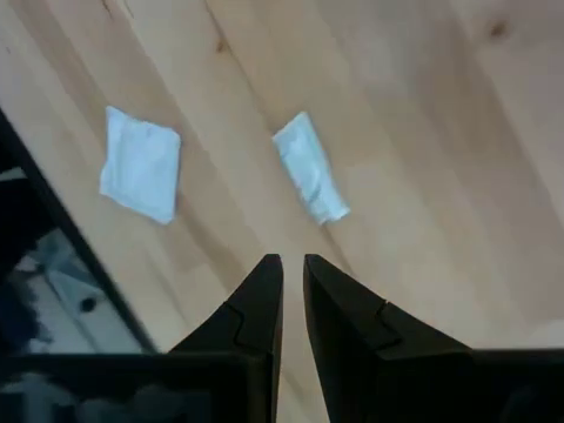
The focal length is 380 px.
Query: distance camera the spot at (537, 302)
Result: About 0.173 meters.
Query: distance camera the spot at (441, 199)
Result: About 0.174 meters.
Query: distance camera the oblong packet located at (309, 182)
Result: About 0.193 meters.
